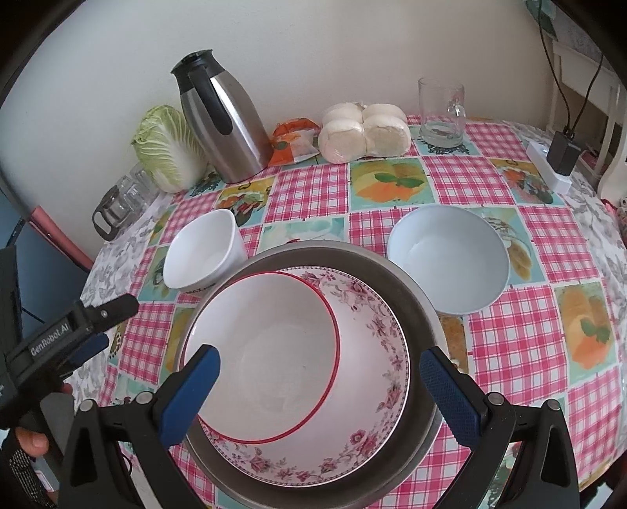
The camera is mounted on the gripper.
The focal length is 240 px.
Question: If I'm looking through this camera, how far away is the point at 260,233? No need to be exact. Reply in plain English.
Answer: The point at 260,233 has a depth from the camera of 0.33 meters.

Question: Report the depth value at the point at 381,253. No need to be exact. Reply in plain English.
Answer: The point at 381,253 sits 0.26 meters from the camera.

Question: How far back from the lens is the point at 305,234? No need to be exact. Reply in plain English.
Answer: The camera is separated from the point at 305,234 by 0.31 meters.

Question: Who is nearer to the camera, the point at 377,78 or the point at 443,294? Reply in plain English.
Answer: From the camera's viewpoint, the closer of the point at 377,78 and the point at 443,294 is the point at 443,294.

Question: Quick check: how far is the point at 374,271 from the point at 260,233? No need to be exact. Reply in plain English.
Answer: In the real scene, the point at 374,271 and the point at 260,233 are separated by 0.20 meters, point to point.

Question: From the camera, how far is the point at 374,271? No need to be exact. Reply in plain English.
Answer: The point at 374,271 sits 0.19 meters from the camera.

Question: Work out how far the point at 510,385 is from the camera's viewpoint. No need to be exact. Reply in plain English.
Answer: Seen from the camera, the point at 510,385 lies at a depth of 0.15 meters.

